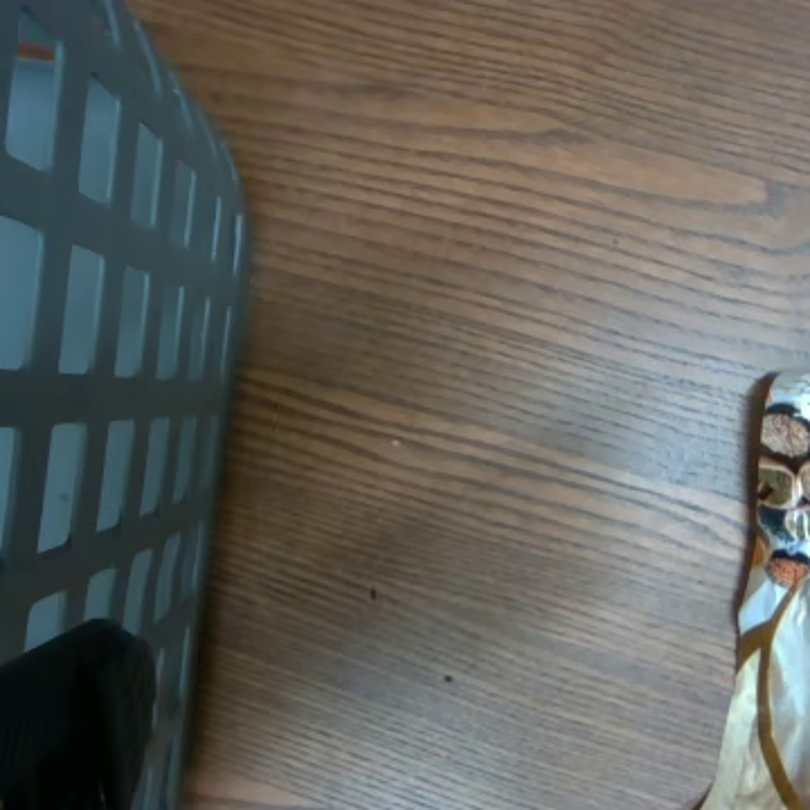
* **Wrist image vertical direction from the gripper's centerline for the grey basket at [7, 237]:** up
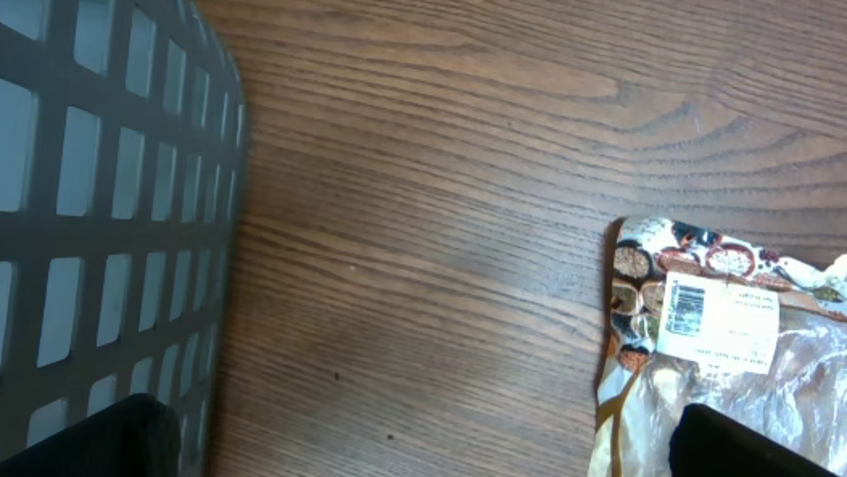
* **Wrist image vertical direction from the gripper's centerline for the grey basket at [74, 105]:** up
